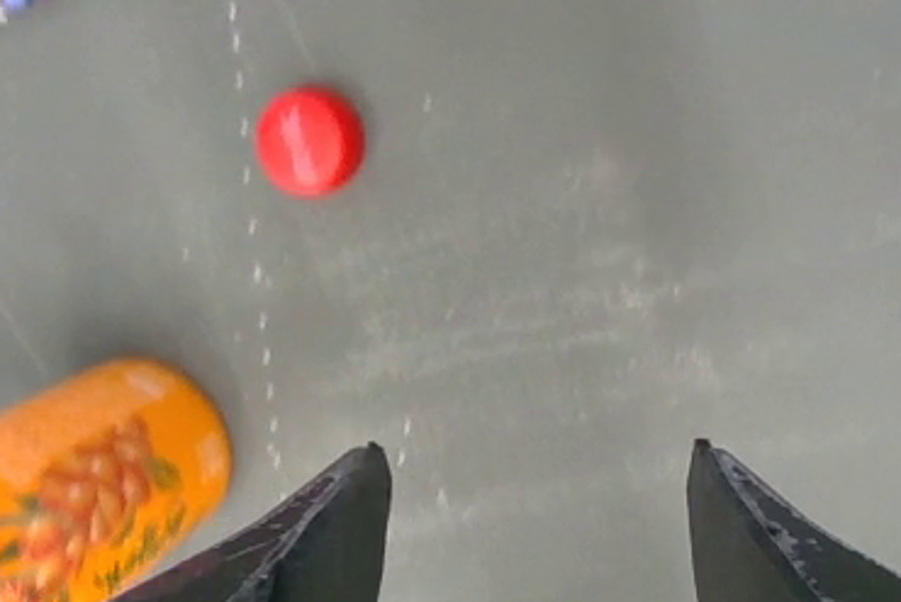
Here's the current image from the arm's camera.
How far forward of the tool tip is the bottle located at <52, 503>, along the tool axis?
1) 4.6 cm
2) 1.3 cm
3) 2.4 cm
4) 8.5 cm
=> 1)
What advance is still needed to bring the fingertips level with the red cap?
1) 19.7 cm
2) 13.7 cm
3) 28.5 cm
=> 2)
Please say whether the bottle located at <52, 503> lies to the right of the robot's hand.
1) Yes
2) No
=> 2)
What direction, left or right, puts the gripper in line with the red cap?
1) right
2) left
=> 2)
